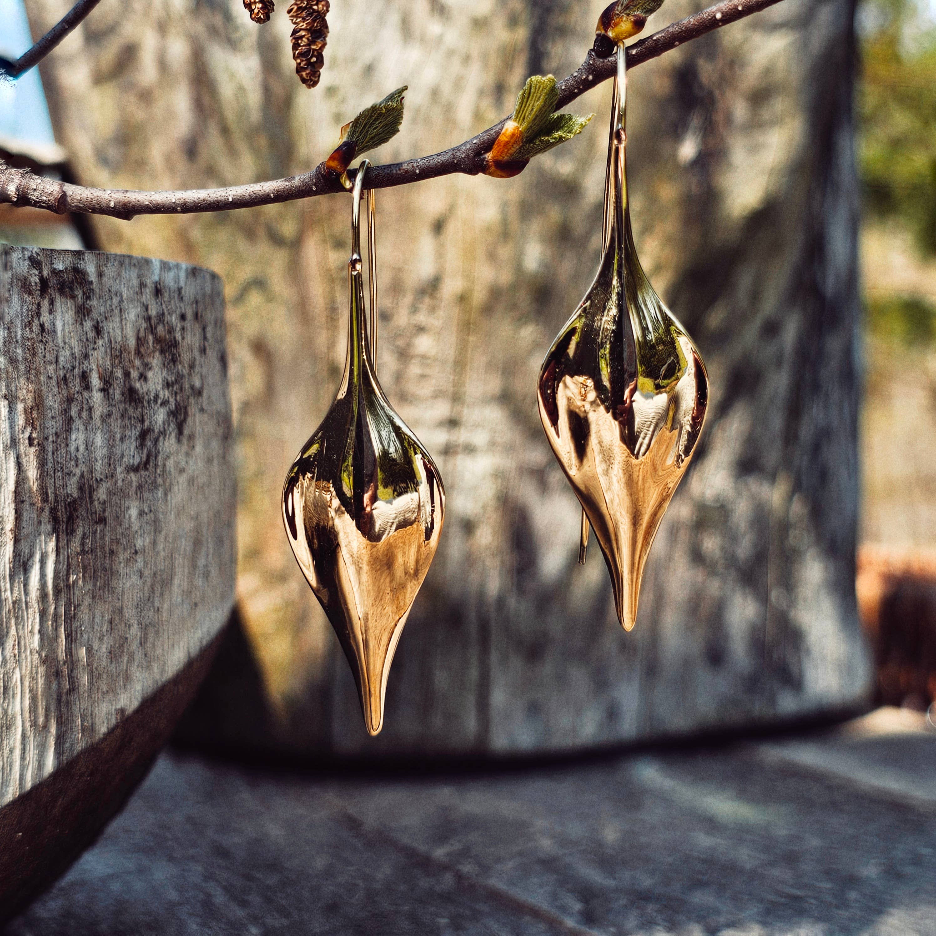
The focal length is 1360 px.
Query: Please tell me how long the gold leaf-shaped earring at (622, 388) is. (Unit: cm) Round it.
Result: About 6 cm.
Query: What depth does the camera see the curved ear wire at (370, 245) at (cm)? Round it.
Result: I'd estimate 13 cm.
